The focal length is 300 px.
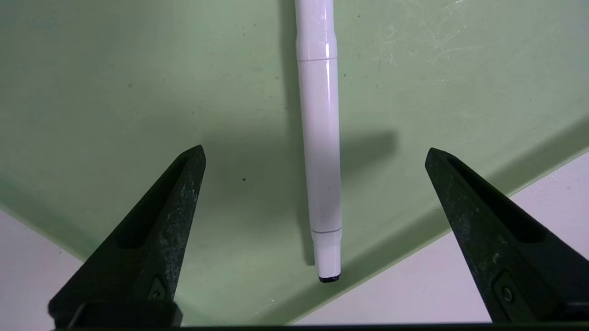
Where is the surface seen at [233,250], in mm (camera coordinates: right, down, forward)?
(-34, 47, 168)

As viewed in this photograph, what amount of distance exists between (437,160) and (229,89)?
91 mm

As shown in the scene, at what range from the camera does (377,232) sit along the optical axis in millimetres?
166

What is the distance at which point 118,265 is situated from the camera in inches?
2.71

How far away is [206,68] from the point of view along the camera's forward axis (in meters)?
0.127

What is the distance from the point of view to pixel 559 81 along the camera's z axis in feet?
0.444

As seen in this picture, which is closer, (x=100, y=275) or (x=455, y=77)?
(x=100, y=275)

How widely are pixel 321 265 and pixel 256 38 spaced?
114 millimetres

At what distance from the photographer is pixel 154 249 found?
0.075m

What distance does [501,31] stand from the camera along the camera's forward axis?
0.411 feet

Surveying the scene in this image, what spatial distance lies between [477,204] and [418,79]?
0.067 metres

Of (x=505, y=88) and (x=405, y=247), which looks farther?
(x=405, y=247)

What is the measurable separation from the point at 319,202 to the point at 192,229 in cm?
7.2

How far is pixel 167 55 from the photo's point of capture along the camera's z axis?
0.407ft

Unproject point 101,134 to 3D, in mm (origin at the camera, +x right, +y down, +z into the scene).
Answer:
(-90, -16, 137)

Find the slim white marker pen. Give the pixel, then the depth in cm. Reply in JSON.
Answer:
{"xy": [318, 137], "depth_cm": 12.6}

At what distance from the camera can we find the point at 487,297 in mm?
86
